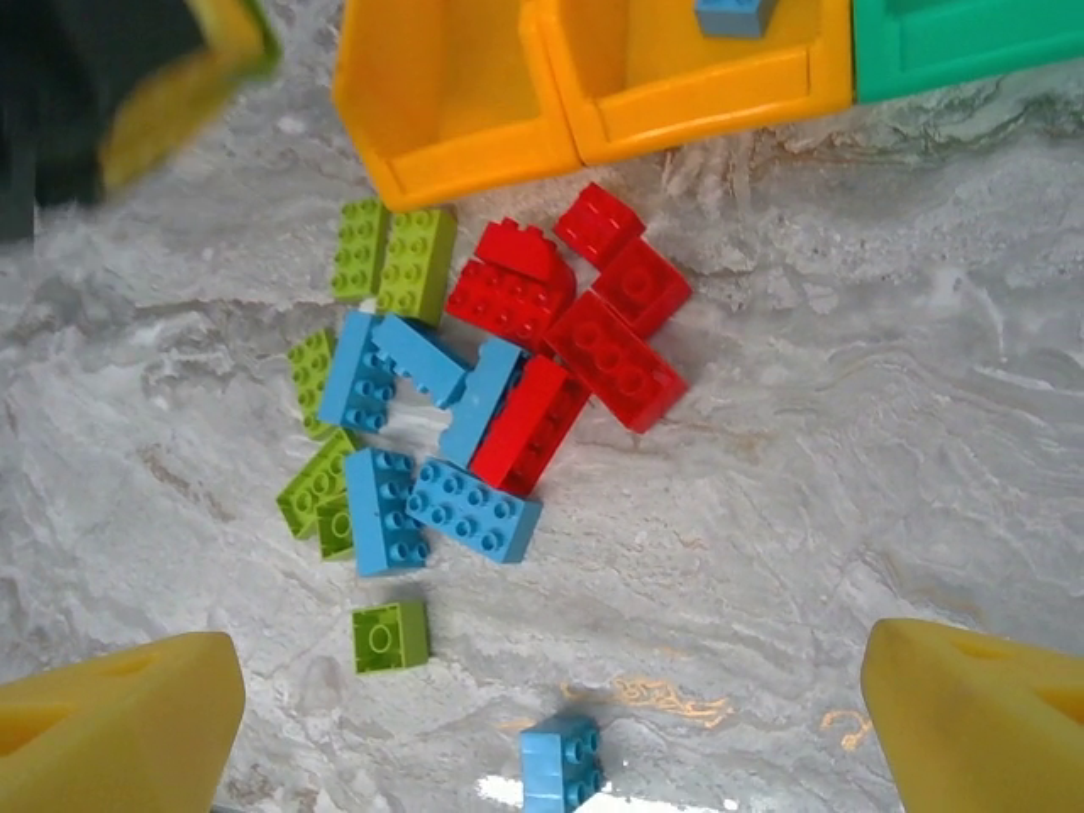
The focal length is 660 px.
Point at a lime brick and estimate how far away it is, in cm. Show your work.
Location: (424, 236)
Endpoints: (407, 318), (426, 211)
Apparent size = √((426 - 407)² + (318 - 211)²) = 109 px
Real size ≈ 6.1 cm
Distance = focal length · real size / apparent size = 660 · 6.1 / 109 = 36.9 cm
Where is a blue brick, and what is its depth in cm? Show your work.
Location: (483, 517)
Endpoints: (460, 540), (484, 484)
Apparent size = √((484 - 460)² + (540 - 484)²) = 61 px
Real size ≈ 2.9 cm
Distance = focal length · real size / apparent size = 660 · 2.9 / 61 = 31.4 cm
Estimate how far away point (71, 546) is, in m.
0.499
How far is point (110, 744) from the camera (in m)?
0.068
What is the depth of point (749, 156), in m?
0.310
